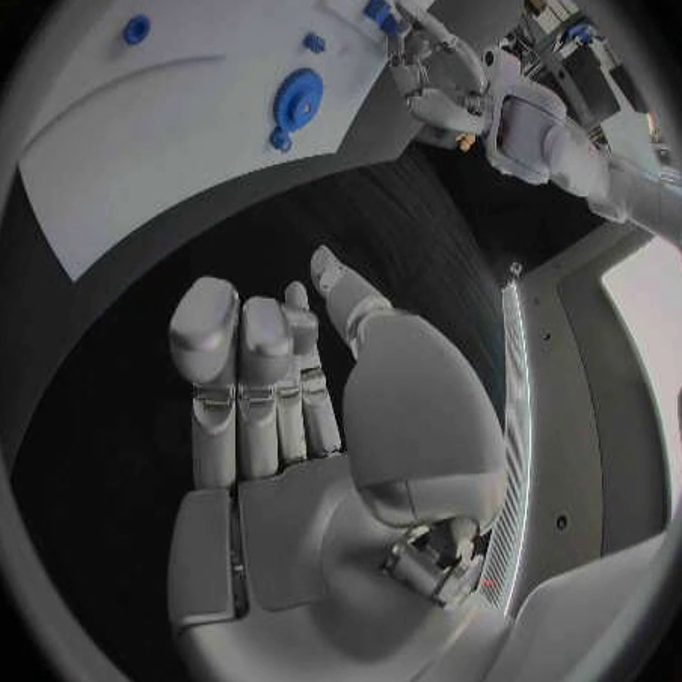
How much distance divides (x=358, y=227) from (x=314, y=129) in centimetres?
80.6

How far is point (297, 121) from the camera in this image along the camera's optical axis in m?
0.162

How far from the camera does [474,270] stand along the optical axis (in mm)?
1746

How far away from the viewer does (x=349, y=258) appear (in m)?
0.880

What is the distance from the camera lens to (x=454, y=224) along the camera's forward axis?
185.6 cm

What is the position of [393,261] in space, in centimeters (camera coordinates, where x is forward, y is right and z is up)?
(104.5, 28.2, 34.3)

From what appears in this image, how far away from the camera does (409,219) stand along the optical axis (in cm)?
130.0

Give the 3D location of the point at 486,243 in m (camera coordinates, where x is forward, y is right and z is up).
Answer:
(2.201, 1.964, 1.046)

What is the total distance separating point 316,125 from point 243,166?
0.113m

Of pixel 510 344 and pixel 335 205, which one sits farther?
pixel 510 344

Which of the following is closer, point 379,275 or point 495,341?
point 379,275

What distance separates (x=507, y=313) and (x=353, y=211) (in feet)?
7.073

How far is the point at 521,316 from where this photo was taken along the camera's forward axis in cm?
177.7

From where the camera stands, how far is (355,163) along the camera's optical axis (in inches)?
16.78

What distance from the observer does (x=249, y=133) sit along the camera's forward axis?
15.2cm

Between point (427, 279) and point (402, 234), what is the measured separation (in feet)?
0.917
